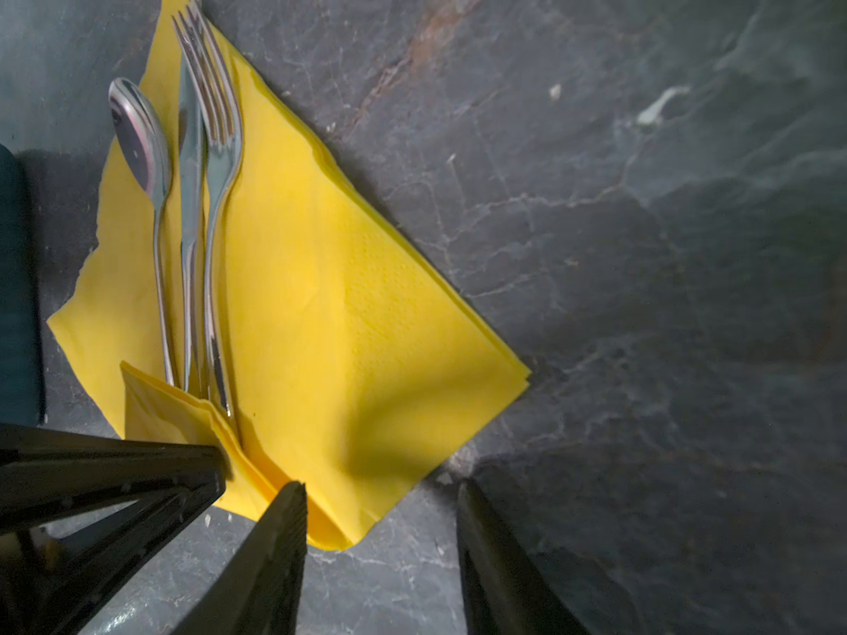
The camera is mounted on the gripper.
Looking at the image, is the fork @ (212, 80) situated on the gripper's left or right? Left, as far as I can tell.
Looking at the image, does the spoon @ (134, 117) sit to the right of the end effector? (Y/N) N.
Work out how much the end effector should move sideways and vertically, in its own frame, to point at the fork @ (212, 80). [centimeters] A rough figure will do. The sideways and vertical offset from the gripper's axis to the fork @ (212, 80) is 6 centimeters left and 10 centimeters up.
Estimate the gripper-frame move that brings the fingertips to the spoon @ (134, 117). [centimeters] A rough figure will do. Shift 10 centimeters left, 9 centimeters up and 11 centimeters forward.
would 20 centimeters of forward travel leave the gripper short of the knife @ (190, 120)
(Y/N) N.
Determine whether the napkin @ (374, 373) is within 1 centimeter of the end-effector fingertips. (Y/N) N.
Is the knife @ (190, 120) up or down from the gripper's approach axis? To aim directly at the knife @ (190, 120), the end effector must shift, in its own frame, up.
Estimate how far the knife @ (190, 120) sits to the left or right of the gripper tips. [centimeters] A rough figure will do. It's 8 centimeters left.
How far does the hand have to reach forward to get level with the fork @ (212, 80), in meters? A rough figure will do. 0.10 meters more.
